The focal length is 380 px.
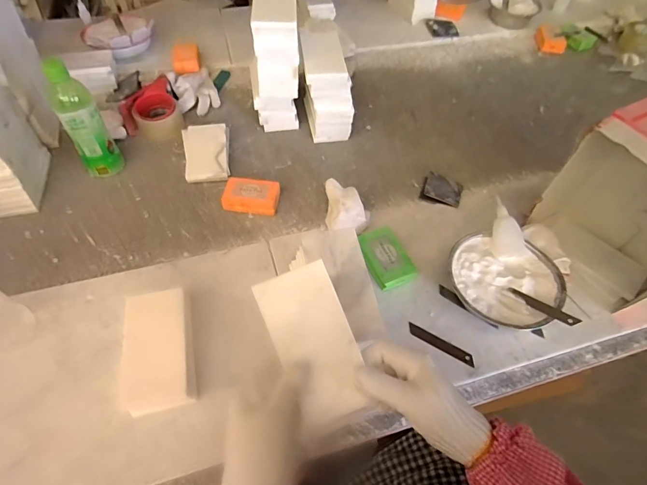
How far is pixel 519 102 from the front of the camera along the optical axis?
3.015ft

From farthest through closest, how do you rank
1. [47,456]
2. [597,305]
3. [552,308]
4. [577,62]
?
[577,62] > [597,305] > [552,308] > [47,456]

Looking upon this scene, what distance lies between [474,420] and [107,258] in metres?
0.57

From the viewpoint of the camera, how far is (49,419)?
470 mm

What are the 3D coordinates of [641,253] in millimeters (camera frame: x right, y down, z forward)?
(529, 18, 631)

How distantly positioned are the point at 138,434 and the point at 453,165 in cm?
71.0

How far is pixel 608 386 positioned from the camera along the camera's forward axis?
4.656 feet

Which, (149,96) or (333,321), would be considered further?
(149,96)

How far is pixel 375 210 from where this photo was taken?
2.304 ft

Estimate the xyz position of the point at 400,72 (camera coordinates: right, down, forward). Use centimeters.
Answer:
(20.0, -43.8, 97.9)

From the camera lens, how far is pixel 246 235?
0.66m

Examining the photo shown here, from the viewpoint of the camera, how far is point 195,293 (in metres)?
0.56

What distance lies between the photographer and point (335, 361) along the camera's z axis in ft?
1.20

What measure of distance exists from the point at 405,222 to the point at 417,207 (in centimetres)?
5.0

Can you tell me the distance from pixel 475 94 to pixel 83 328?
96.5 cm

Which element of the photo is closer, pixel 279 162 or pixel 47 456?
pixel 47 456

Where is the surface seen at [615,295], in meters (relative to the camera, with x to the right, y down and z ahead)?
(0.465, 0.085, 0.604)

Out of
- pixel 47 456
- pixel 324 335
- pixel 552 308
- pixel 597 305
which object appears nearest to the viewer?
pixel 324 335

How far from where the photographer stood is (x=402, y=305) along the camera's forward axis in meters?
0.58

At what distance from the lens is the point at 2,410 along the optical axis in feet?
1.56

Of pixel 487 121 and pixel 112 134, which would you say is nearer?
pixel 112 134

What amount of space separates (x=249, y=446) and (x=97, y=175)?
0.62m

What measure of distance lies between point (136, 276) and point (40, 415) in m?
0.21
